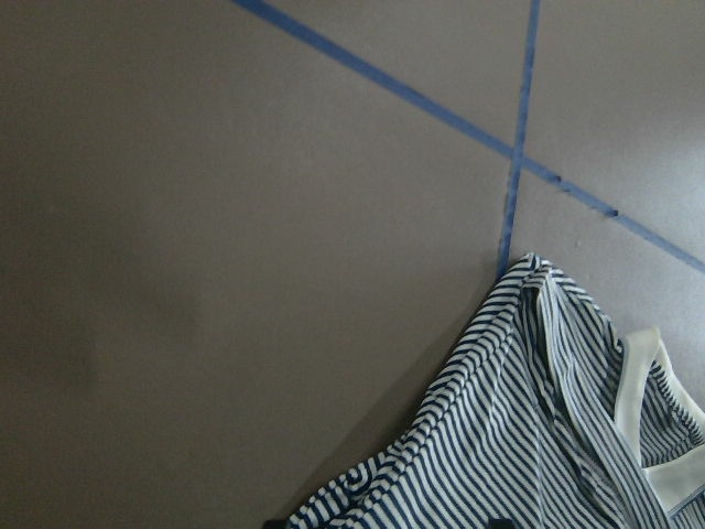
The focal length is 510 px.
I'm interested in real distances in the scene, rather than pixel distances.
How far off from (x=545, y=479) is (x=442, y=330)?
125 millimetres

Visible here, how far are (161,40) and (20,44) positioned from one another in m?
0.057

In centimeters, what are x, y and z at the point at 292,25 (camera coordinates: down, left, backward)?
(-12.8, 3.2, -27.0)

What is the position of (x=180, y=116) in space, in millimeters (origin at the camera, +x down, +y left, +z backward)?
(-70, 80, -237)

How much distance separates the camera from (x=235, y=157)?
0.249 m

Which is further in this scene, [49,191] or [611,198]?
[611,198]

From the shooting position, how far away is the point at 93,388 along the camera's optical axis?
209mm

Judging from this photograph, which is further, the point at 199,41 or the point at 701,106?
the point at 701,106

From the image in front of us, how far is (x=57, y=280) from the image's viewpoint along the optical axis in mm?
205

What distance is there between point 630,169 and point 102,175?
1.329 ft

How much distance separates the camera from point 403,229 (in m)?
0.300

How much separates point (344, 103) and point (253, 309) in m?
0.125

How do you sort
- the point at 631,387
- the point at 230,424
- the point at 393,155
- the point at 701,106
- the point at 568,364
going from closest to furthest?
the point at 230,424 → the point at 393,155 → the point at 568,364 → the point at 631,387 → the point at 701,106

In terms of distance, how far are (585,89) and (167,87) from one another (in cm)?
32.6

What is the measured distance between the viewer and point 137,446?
0.216m

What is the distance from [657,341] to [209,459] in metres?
0.351

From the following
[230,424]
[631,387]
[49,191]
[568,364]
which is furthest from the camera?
[631,387]

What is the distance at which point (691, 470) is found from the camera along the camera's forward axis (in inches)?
17.47

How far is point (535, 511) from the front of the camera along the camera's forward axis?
31.6 centimetres

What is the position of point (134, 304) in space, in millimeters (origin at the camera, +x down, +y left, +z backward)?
(16, 93, -220)

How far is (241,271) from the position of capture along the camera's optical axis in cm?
24.6

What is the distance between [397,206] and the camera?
0.979 ft

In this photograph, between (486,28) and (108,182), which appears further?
(486,28)
